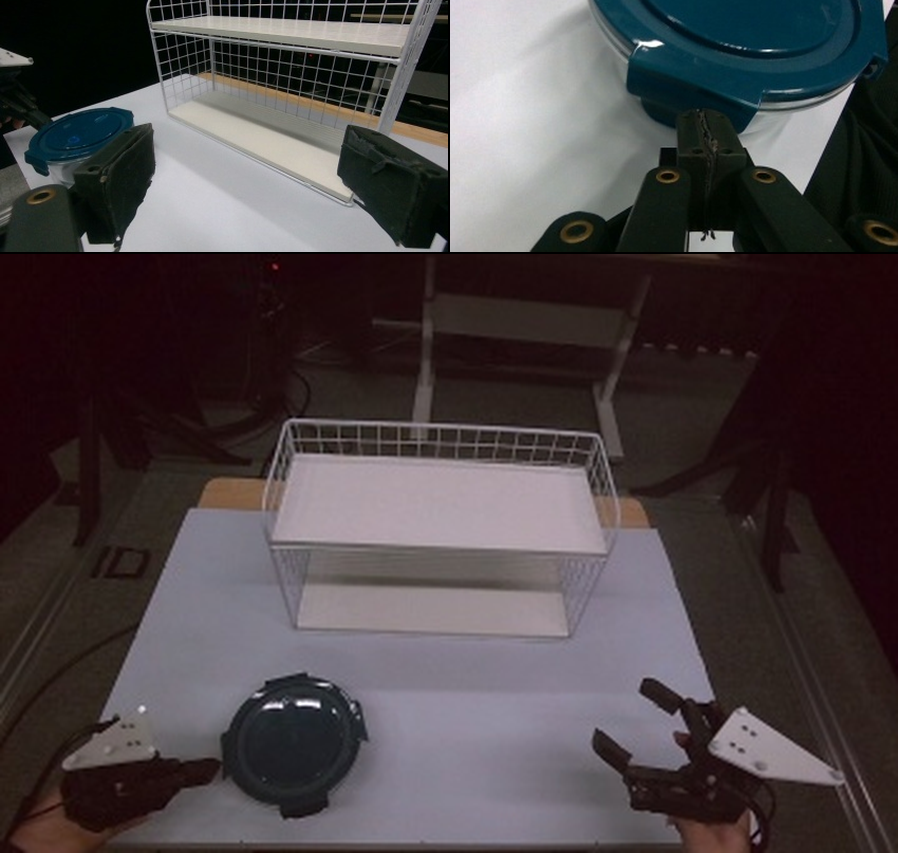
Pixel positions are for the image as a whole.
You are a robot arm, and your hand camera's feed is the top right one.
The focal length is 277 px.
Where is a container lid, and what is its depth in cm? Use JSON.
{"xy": [748, 28], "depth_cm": 11.6}
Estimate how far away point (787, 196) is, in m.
0.06
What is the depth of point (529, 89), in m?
0.16
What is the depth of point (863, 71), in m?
0.13
